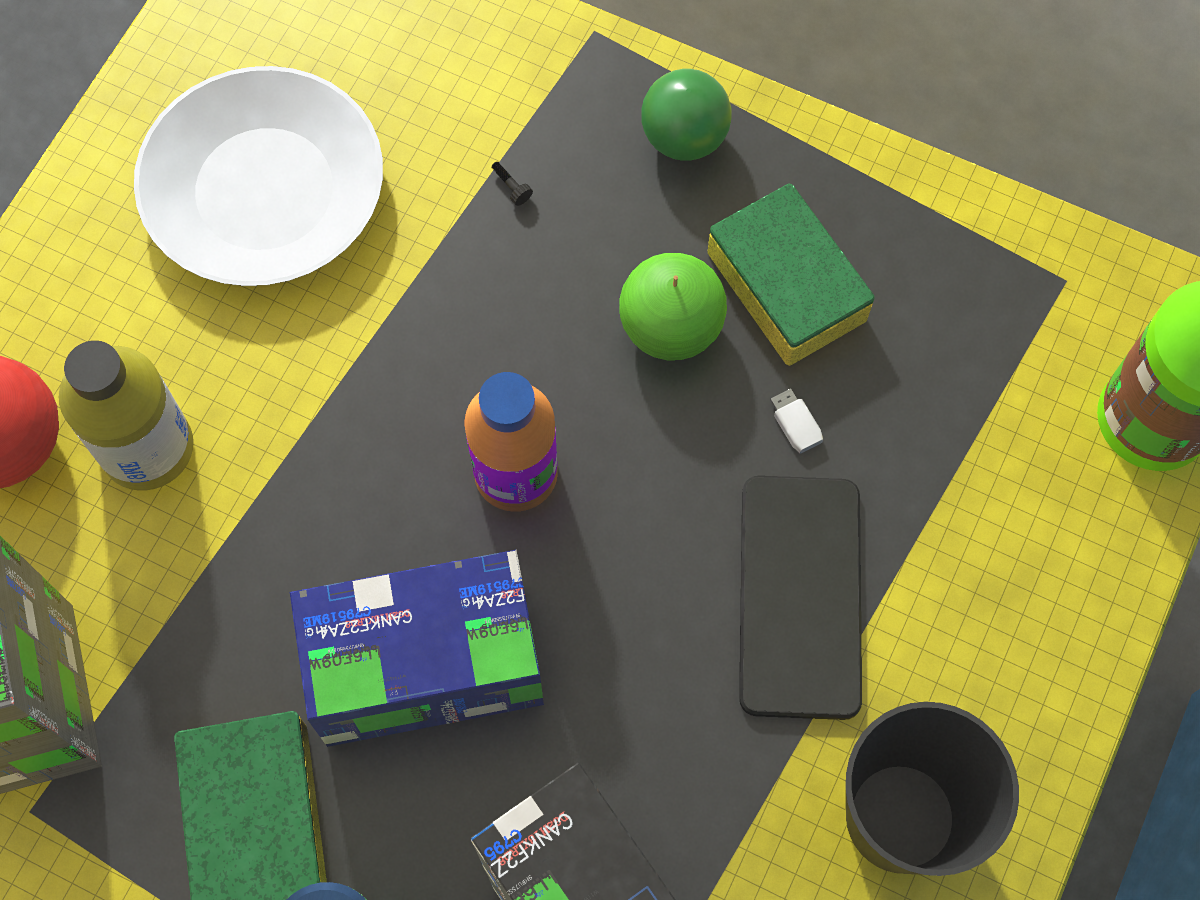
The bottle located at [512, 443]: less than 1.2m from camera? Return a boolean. true
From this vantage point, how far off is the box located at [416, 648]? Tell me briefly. It's about 0.951m away.
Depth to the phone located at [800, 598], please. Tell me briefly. Roughly 1.030m from the viewpoint.
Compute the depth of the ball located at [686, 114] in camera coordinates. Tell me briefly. The ball located at [686, 114] sits about 1.090m away.
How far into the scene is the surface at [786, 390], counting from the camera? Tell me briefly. 1.077m, roughly.
